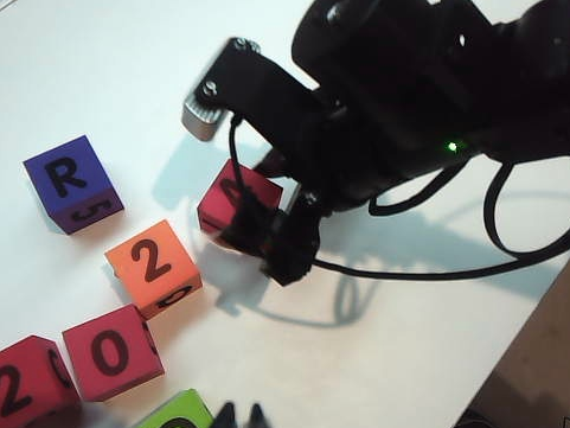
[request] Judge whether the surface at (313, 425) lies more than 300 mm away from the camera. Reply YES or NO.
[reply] YES
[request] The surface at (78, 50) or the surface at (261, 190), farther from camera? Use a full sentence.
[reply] Measured from the camera, the farther of the surface at (78, 50) and the surface at (261, 190) is the surface at (78, 50).
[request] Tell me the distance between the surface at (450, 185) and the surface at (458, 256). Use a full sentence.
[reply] Between the surface at (450, 185) and the surface at (458, 256), the distance is 68 mm.
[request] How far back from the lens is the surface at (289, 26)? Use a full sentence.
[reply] In this image, the depth of the surface at (289, 26) is roughly 540 mm.
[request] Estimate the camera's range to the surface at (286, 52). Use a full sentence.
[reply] Looking through the camera, the surface at (286, 52) is about 529 mm away.
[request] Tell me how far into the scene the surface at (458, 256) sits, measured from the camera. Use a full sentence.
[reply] The distance from the camera to the surface at (458, 256) is 477 mm.
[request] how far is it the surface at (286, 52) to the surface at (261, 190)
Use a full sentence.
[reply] The distance of the surface at (286, 52) from the surface at (261, 190) is about 226 mm.
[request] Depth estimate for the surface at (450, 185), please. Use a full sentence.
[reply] In camera coordinates, the surface at (450, 185) has a depth of 499 mm.
